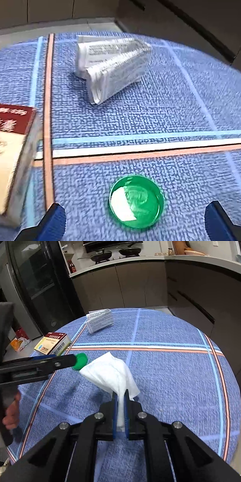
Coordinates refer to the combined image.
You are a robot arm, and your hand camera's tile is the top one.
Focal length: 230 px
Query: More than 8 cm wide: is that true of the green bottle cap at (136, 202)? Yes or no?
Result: No.
